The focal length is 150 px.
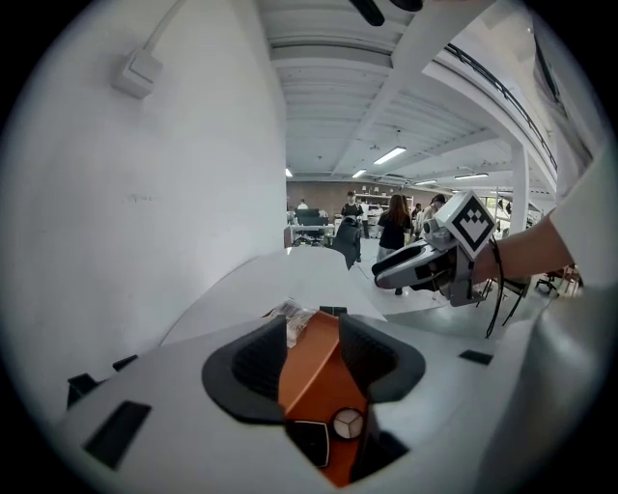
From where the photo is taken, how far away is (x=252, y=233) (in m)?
0.84

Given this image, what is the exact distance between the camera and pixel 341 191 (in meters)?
4.00

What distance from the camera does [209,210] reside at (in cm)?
43.7

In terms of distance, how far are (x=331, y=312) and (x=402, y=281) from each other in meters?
0.22

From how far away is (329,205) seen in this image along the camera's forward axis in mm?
4064

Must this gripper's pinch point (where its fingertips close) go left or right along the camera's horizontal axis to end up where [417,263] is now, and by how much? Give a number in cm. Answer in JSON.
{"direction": "right", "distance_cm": 13.9}

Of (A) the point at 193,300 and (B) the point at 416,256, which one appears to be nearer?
(B) the point at 416,256

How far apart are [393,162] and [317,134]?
2314 millimetres

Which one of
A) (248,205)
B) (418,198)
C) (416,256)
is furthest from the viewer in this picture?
(418,198)

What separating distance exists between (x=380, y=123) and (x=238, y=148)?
8.536 ft

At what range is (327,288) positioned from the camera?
0.49 meters

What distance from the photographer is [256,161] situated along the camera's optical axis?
824 millimetres

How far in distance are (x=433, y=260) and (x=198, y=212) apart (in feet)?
1.88

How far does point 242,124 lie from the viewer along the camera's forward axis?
57.9cm

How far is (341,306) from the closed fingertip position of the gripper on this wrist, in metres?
0.32

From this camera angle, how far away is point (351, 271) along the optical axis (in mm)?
2845

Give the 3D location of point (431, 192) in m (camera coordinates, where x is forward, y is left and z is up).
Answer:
(3.768, -3.885, 1.738)

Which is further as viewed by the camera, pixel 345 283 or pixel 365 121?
pixel 365 121

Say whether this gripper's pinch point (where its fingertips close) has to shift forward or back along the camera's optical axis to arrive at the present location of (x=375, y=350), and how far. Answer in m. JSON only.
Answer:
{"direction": "back", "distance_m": 0.055}

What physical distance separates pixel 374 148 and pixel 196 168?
3.57 metres

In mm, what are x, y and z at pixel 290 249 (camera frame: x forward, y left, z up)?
(912, 127, -19)

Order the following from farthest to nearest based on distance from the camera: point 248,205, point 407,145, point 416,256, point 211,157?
point 407,145
point 248,205
point 211,157
point 416,256

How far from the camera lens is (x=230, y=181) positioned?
55.7cm

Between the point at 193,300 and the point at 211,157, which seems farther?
the point at 211,157

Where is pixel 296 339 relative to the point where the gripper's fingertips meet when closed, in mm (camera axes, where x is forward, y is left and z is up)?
(101, 29, -96)

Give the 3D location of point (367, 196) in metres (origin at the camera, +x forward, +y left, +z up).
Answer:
(3.840, -1.602, 1.408)

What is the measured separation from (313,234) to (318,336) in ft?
12.22
